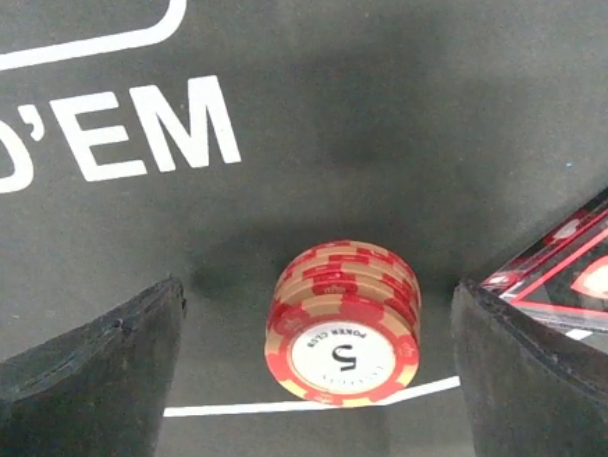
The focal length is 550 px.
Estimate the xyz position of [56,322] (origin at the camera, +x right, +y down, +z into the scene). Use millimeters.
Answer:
(-78, 29, 173)

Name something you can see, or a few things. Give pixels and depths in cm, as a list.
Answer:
- mat (459, 49): 11.3 cm

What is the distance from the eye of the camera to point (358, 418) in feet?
0.61

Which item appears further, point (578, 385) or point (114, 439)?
point (114, 439)

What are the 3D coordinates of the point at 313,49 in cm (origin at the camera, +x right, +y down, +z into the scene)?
(0.2, -3.8, 11.6)

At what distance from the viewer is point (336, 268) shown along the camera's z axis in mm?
136

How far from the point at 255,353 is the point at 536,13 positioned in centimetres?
12.2

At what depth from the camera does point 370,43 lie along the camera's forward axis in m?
0.11

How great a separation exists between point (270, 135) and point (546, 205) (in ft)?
0.23

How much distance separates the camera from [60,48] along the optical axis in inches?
4.77

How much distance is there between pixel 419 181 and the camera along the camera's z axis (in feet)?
0.43

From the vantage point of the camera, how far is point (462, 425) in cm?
18.5

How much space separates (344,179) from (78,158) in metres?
0.07

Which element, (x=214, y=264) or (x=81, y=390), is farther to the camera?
(x=214, y=264)

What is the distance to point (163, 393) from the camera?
0.13 m

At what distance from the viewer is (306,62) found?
11.8 cm

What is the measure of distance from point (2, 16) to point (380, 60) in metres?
0.08

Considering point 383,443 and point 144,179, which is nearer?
point 144,179
